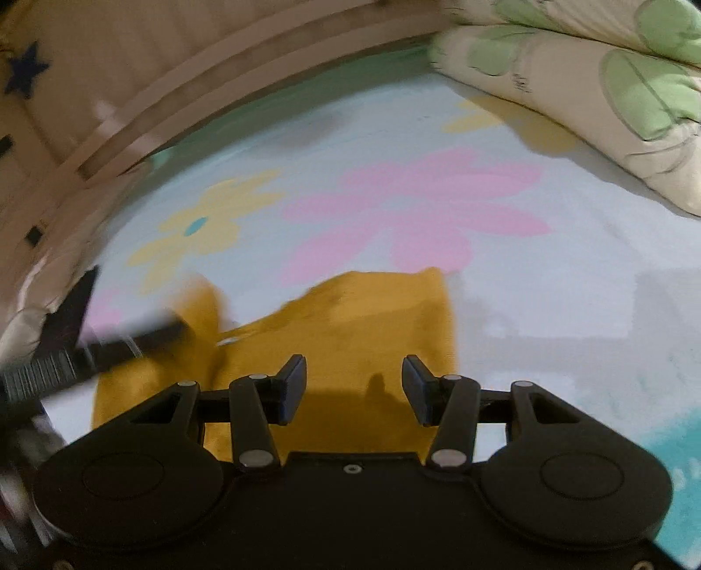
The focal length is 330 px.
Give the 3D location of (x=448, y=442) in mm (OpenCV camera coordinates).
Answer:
(20, 32, 63)

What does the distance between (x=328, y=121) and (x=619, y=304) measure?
1.881 feet

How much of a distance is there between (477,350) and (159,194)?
807 mm

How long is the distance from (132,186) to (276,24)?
68.0 centimetres

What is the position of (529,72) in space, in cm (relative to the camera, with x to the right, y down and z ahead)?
(22.3, -28.3, 30.9)

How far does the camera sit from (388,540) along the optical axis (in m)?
0.04

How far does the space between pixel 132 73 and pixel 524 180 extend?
3.793ft

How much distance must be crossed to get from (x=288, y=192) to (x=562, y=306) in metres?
0.38

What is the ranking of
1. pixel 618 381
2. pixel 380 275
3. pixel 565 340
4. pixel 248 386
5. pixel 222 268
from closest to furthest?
1. pixel 248 386
2. pixel 618 381
3. pixel 565 340
4. pixel 380 275
5. pixel 222 268

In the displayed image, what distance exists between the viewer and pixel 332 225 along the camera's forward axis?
362 mm

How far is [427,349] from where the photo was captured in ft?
0.71

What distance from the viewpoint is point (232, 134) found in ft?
2.43

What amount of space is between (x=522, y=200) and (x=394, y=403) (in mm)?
232

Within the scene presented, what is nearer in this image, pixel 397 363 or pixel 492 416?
pixel 492 416

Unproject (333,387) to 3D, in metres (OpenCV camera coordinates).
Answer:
(-0.016, 0.067, 0.226)

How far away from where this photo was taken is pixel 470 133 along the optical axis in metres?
0.39

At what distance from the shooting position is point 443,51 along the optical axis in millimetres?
502

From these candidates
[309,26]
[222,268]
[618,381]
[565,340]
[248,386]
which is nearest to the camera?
[248,386]

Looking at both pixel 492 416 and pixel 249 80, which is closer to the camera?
pixel 492 416

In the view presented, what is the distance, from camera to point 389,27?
722mm

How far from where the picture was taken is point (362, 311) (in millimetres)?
255

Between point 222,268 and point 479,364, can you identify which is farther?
point 222,268

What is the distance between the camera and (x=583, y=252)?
0.23m
